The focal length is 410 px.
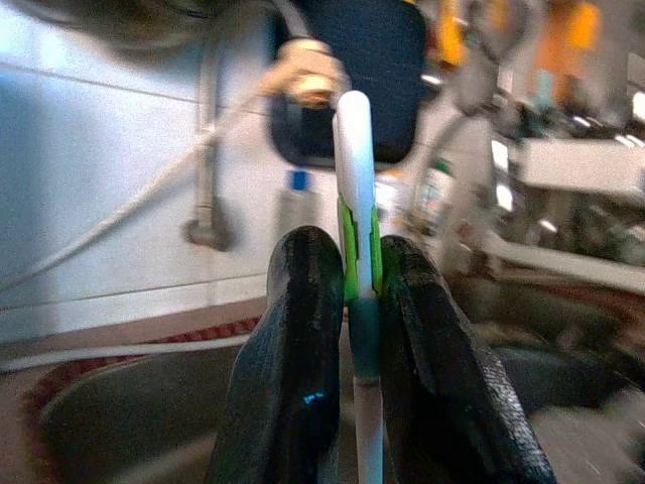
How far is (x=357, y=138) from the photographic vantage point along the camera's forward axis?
3.43 inches

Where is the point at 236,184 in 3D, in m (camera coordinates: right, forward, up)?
(-0.123, 0.559, 0.076)

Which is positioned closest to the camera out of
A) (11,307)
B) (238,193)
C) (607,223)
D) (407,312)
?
(407,312)

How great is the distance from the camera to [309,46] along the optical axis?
1.243ft

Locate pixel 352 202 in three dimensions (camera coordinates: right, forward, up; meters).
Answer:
(0.005, 0.088, 0.008)

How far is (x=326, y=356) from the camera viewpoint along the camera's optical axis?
0.062m

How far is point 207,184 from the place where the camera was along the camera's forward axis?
50.3cm

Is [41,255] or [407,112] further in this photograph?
[407,112]

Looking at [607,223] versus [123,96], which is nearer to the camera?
[123,96]

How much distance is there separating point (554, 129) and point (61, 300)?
876mm

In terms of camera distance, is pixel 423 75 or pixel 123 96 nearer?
pixel 123 96

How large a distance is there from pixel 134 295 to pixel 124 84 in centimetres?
24.1

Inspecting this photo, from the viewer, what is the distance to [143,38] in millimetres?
393

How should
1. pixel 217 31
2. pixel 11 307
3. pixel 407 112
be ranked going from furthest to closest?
pixel 407 112, pixel 217 31, pixel 11 307

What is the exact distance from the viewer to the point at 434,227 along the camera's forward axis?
0.820 m

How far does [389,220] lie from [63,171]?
47.0cm

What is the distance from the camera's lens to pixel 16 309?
1.339ft

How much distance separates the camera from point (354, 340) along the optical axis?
0.090 m

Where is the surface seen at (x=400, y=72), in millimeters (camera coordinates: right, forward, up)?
(116, 640, 262)

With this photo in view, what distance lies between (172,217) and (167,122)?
113 millimetres

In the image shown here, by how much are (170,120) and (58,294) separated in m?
0.229

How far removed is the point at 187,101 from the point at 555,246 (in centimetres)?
77.9

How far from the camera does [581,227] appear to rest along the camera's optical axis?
34.96 inches
